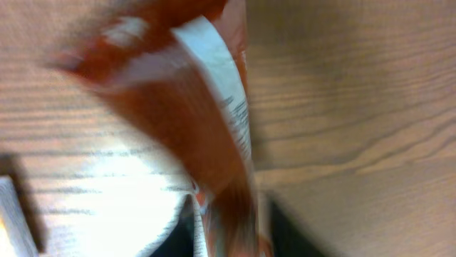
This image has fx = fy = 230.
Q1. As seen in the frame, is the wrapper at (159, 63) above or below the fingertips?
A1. The wrapper at (159, 63) appears above the fingertips in the frame.

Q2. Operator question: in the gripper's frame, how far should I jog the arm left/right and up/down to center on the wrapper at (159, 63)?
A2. It's 4.8 cm to the left and 4.4 cm up.

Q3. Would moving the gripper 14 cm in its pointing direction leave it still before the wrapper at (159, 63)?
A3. no

